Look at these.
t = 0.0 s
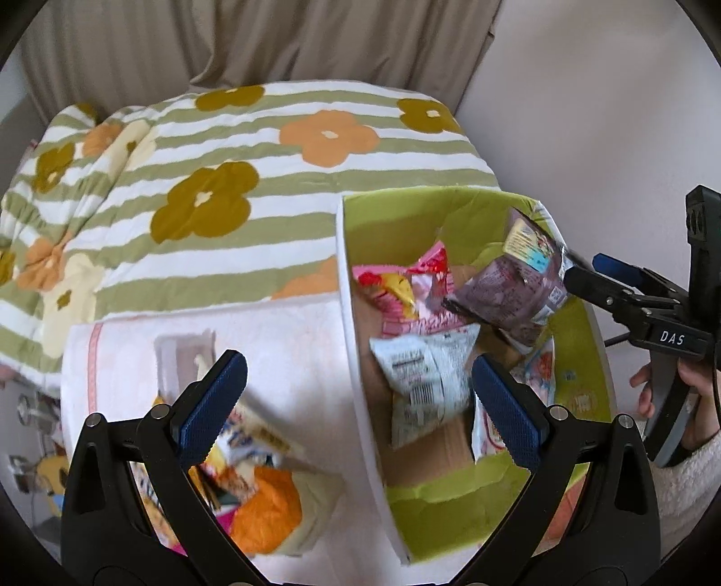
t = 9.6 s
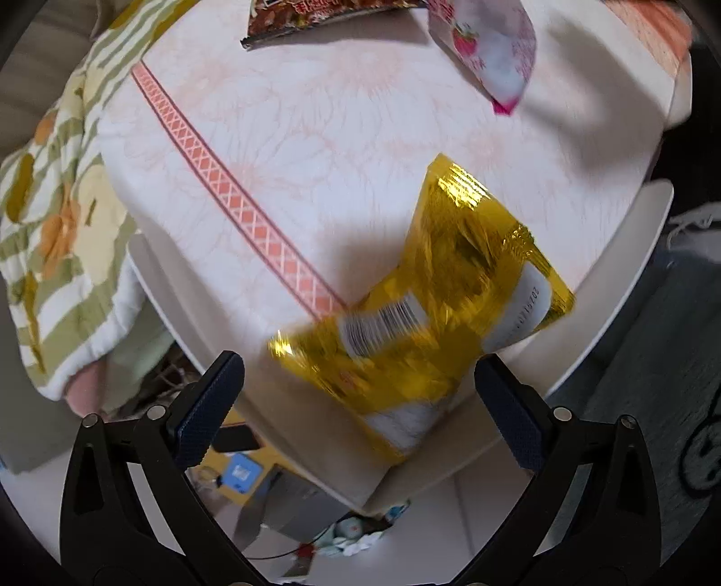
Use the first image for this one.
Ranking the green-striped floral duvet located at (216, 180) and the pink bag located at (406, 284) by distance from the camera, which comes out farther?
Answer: The green-striped floral duvet
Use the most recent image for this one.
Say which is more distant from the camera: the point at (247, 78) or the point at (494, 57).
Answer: The point at (247, 78)
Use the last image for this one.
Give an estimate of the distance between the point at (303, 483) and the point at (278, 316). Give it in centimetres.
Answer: 57.5 centimeters
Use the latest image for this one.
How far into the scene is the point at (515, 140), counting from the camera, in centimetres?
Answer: 12.4 centimeters
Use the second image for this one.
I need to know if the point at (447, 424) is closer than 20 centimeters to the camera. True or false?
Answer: True
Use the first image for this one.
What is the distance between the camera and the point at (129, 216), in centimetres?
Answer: 50.8 centimeters
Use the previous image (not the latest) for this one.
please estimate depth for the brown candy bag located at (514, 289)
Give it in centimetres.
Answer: 21.3 centimeters
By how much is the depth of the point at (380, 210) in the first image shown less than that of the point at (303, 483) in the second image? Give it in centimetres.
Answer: 24.0 centimeters
